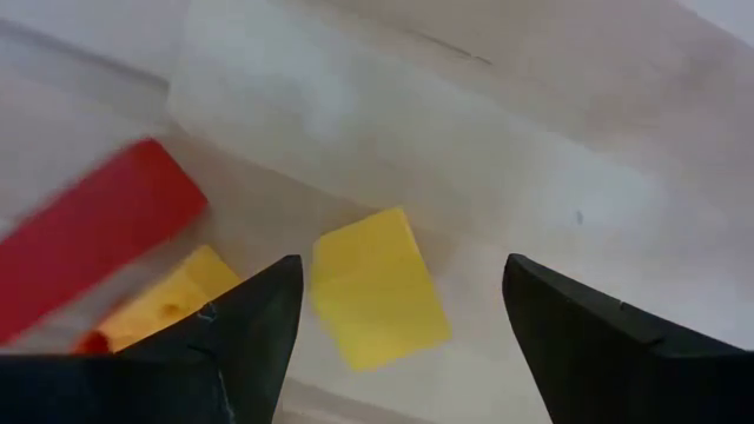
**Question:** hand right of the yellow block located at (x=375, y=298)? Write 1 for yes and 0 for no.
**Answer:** 1

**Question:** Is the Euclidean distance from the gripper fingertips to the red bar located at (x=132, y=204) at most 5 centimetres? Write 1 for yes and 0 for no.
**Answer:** 0

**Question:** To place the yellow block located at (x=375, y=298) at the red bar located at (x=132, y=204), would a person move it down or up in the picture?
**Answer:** up

